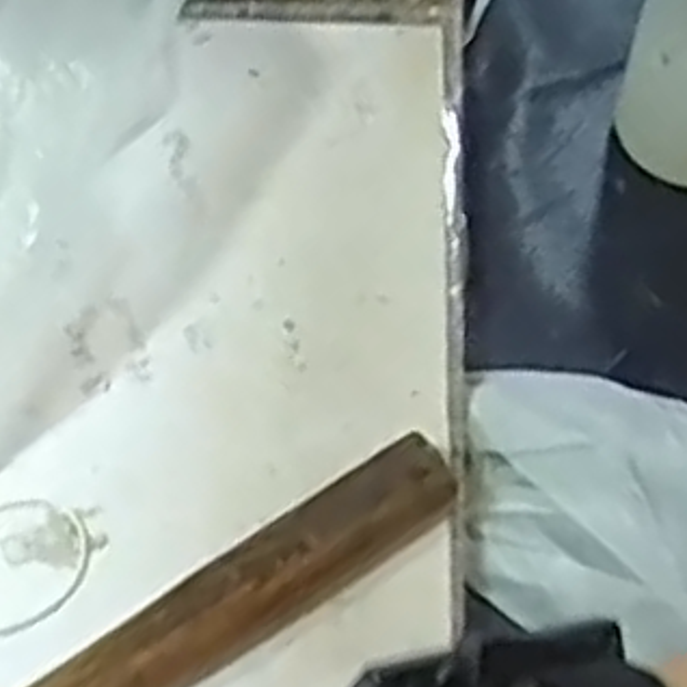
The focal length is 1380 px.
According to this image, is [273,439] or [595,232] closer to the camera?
[273,439]

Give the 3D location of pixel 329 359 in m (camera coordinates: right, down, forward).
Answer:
(-0.005, 0.006, 0.456)

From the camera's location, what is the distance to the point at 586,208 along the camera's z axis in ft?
1.670

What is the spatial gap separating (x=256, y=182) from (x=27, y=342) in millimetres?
104

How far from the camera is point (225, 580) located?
39.5 centimetres

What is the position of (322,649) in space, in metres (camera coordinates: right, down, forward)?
(-0.006, 0.090, 0.399)

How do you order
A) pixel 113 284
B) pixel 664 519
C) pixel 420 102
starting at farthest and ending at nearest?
pixel 420 102
pixel 113 284
pixel 664 519

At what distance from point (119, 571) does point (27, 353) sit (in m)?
0.086

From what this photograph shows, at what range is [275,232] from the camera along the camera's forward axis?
48.9 centimetres

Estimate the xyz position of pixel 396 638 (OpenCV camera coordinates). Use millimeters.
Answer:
(16, 87, 400)

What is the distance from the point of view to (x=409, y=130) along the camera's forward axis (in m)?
0.516

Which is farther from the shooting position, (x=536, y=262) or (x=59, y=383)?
(x=536, y=262)

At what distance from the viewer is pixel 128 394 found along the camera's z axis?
17.81 inches

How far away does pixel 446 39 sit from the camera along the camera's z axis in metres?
0.540

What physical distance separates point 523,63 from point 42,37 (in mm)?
190

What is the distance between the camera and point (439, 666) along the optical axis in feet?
1.057

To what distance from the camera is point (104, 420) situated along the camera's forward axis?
0.447 meters

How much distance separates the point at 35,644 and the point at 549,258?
229 mm

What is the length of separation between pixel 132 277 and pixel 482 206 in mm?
135

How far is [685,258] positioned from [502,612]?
0.496 feet

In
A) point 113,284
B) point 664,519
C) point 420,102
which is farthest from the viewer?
point 420,102

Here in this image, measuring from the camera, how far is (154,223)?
0.487 m

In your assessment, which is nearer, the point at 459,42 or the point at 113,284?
the point at 113,284
